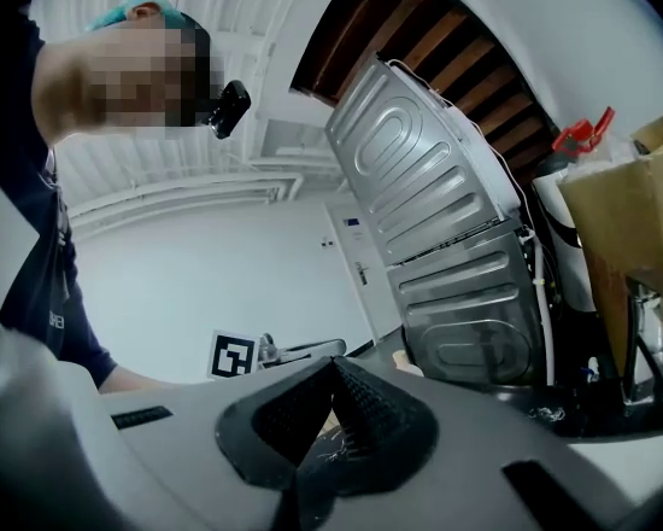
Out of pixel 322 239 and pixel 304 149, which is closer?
pixel 304 149

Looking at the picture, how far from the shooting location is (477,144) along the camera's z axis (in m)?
0.40

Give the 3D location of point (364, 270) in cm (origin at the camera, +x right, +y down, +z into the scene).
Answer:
(47.0, 7.8, 255.1)

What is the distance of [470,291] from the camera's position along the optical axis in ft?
1.59

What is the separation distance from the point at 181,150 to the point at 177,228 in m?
0.82

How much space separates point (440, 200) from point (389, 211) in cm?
20.8

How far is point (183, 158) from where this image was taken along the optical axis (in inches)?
55.45

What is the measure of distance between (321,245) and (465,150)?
6.647 feet

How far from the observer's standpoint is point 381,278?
8.679ft

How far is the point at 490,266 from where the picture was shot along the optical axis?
425 millimetres

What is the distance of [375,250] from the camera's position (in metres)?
2.74

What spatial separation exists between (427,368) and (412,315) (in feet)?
0.83

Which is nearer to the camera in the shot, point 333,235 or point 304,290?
point 304,290

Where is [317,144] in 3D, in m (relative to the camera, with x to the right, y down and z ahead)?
(-0.174, -1.479, 1.977)

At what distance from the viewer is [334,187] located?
2.75m

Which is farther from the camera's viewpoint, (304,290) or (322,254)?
(322,254)

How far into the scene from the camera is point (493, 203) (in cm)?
38.1

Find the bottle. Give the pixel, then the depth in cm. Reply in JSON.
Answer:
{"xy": [405, 363], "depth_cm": 37.3}
